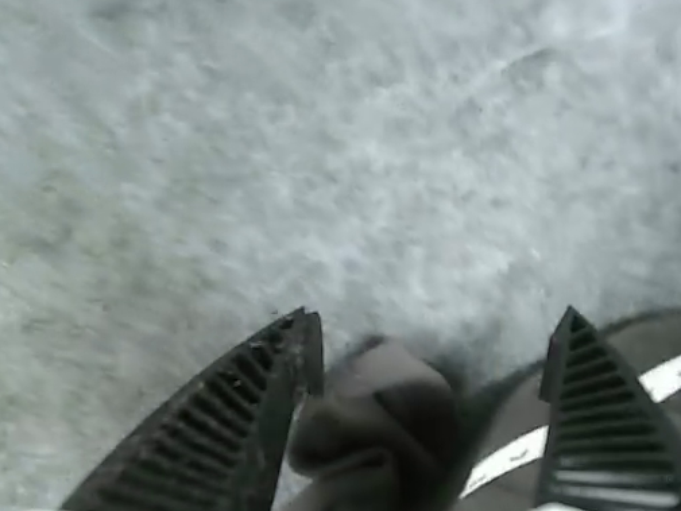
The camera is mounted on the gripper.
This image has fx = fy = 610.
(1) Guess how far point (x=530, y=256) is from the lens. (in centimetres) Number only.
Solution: 13.9
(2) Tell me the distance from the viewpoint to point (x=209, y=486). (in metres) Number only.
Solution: 0.088
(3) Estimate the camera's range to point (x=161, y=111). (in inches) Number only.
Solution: 4.9
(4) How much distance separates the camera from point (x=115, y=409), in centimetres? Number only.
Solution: 15.5
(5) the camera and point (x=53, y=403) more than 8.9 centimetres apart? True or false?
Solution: true
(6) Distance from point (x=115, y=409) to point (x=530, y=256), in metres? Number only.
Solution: 0.109
